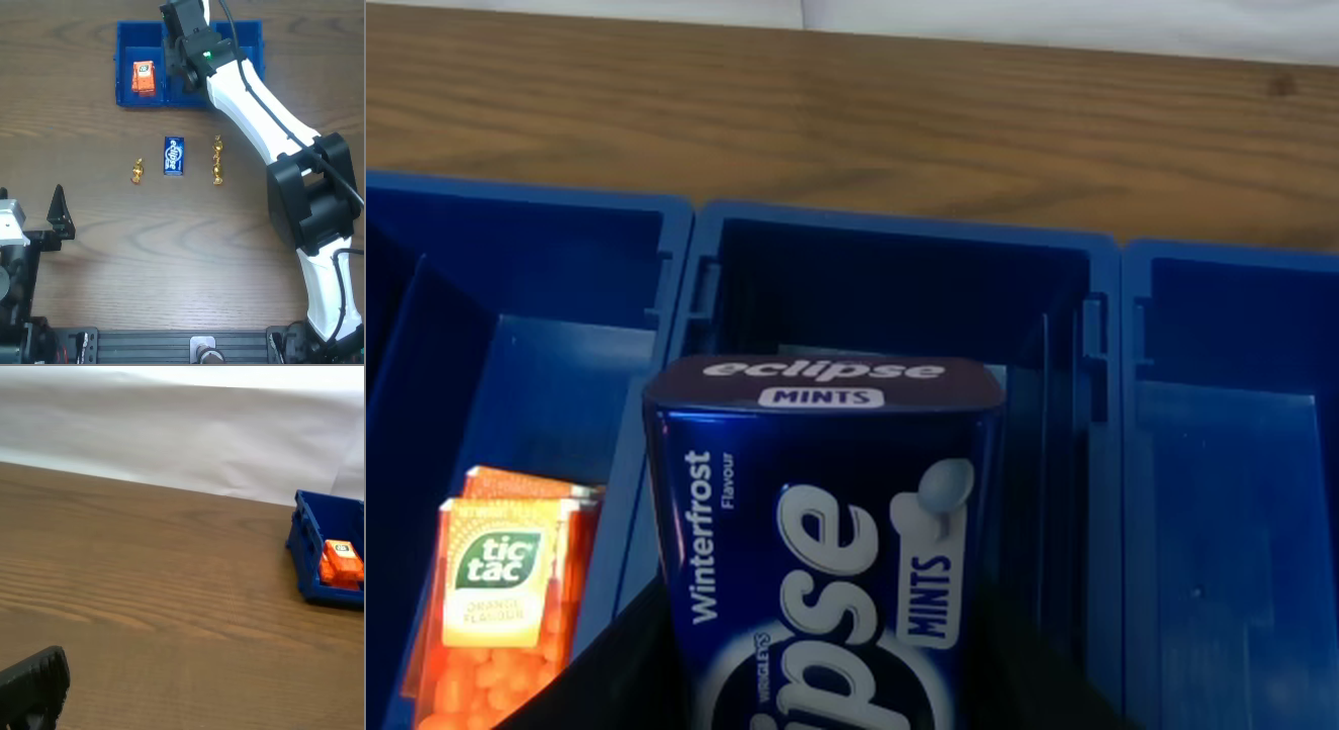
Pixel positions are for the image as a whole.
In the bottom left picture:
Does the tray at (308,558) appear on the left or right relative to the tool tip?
Right!

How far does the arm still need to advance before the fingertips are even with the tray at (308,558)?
11.2 inches or so.

